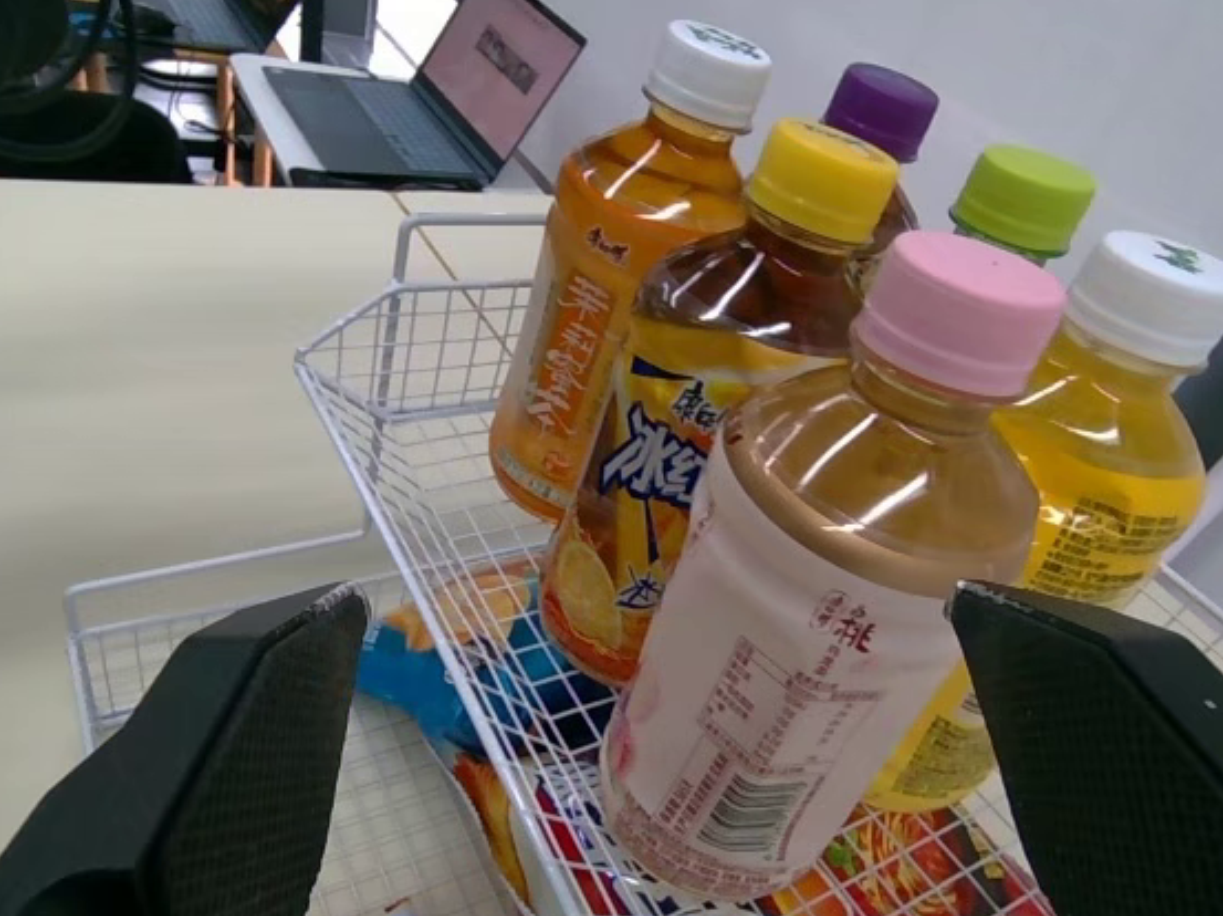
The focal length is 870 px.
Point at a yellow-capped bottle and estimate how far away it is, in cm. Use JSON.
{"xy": [750, 308], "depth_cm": 18.9}
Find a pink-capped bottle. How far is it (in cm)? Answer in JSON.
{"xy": [863, 485], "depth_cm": 14.8}
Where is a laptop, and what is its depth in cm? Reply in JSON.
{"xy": [385, 149], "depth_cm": 112.2}
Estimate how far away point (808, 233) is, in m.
0.184
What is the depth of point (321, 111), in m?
1.166
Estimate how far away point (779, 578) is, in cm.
15.3
